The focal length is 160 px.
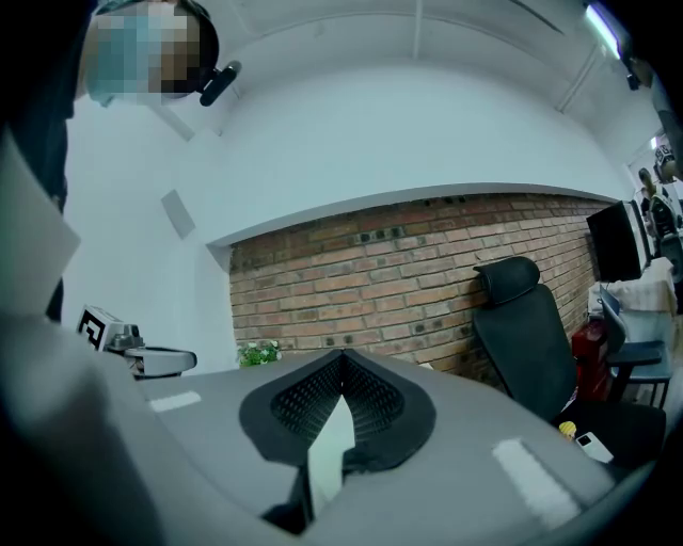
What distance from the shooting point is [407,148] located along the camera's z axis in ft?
1.854

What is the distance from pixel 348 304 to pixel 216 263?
2.271 feet

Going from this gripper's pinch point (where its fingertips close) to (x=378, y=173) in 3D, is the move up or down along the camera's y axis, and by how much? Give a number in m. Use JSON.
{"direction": "up", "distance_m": 0.425}

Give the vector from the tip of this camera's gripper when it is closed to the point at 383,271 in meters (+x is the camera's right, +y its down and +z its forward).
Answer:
(0.165, -0.045, 0.540)

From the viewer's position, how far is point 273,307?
0.689 m

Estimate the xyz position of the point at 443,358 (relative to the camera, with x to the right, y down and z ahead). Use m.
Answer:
(0.397, 0.361, 0.542)

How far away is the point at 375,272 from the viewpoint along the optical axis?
651 mm

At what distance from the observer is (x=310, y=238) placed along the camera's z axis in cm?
72.1

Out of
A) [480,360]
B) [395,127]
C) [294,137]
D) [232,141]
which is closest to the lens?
[480,360]

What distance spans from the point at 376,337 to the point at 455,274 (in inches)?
16.39

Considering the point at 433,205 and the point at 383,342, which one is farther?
the point at 433,205

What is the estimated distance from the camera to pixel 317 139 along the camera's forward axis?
2.109 ft

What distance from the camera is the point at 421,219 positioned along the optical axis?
0.657 m

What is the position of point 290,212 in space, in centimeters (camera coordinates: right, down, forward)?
(-20.9, -22.0, 58.9)

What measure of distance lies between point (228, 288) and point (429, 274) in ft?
3.182

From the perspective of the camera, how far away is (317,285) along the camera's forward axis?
0.678m

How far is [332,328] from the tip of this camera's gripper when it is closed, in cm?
56.3

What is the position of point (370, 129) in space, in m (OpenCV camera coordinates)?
(0.122, -0.655, 0.611)

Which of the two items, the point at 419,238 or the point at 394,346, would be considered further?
the point at 419,238

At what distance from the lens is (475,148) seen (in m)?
0.521

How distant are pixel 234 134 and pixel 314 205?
0.970 meters

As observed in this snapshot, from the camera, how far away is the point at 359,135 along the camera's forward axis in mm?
612

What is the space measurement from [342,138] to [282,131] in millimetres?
376

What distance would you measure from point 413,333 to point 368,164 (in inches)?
27.27

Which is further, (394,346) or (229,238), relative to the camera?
(229,238)

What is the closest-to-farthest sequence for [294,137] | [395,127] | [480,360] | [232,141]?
[480,360] → [395,127] → [294,137] → [232,141]

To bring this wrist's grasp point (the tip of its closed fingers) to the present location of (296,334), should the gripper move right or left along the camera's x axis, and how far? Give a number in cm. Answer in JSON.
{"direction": "left", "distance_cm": 20.2}
